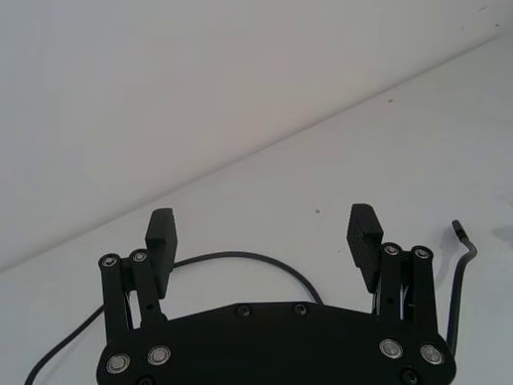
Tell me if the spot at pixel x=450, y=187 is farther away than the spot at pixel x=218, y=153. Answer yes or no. No
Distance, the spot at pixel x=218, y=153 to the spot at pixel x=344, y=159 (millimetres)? The segment joining the spot at pixel x=218, y=153 and the spot at pixel x=344, y=159 has a length of 161 mm.
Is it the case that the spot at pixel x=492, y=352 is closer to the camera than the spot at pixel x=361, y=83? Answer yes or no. Yes
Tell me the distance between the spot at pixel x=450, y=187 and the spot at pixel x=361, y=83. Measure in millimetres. The straight-line distance between the spot at pixel x=450, y=187 and the spot at pixel x=361, y=83 is 271 mm.
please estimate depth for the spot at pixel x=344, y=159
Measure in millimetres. In camera coordinates, the spot at pixel x=344, y=159 has a depth of 499 mm.
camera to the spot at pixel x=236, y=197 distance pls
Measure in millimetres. The spot at pixel x=236, y=197 has a depth from the camera of 467 mm.
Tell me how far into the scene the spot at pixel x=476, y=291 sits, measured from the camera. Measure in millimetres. From the lens, the spot at pixel x=476, y=291 is about 295 mm away.
